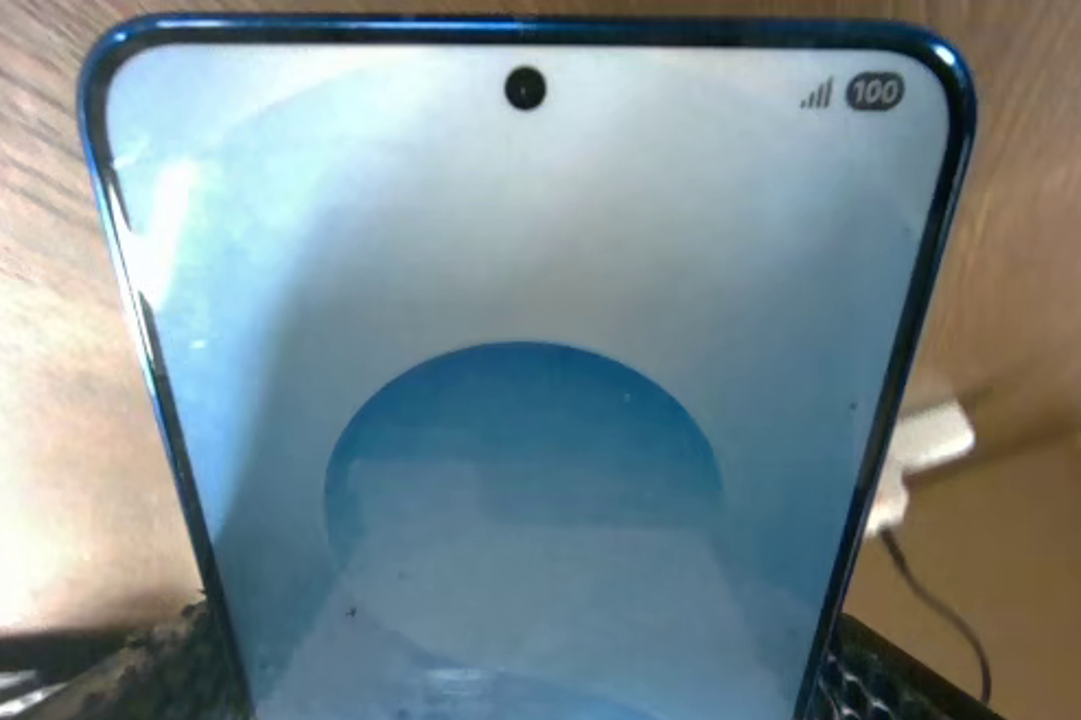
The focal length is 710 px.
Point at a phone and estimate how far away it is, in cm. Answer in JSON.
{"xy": [530, 250], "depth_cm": 6.3}
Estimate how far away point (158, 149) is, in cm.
6.1
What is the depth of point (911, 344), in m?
0.067
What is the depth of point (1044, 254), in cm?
28.2
